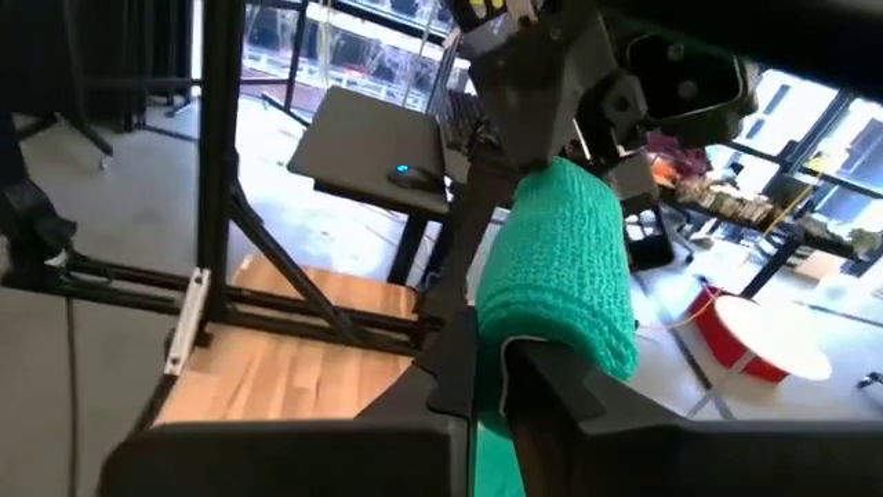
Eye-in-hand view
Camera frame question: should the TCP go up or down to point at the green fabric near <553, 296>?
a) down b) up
b)
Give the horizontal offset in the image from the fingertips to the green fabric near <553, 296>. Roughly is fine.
0.01 m to the right.
